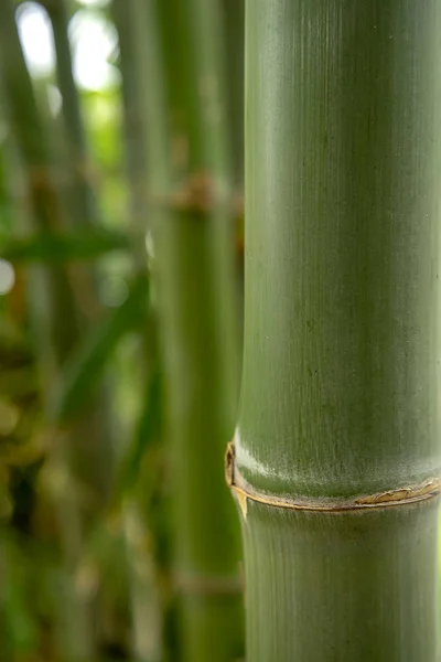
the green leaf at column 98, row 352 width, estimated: 3 centimetres
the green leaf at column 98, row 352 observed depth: 102 centimetres
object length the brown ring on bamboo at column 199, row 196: 7 centimetres
